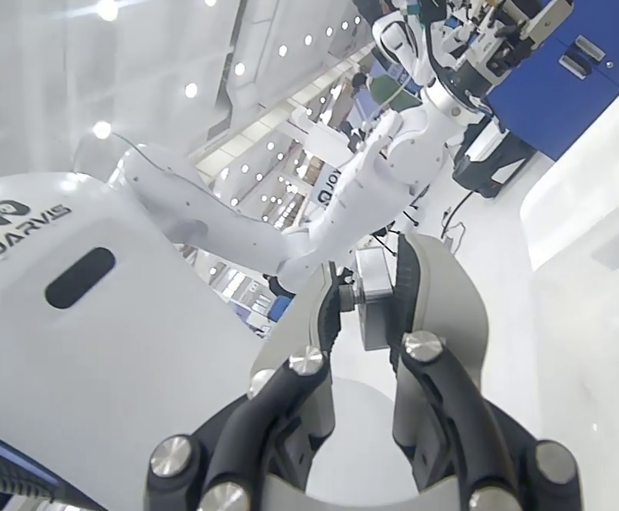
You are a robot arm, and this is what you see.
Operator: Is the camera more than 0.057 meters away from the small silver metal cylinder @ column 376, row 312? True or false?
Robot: true
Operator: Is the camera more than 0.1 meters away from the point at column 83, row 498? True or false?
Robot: true
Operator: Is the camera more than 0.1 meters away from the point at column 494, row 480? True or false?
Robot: false
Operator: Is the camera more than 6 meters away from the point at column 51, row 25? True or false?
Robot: false
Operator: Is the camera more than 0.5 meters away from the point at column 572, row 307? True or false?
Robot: false
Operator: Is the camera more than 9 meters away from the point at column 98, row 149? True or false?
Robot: false
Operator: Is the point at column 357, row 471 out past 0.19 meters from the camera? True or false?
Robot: true
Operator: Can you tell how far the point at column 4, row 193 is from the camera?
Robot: ~0.338 meters
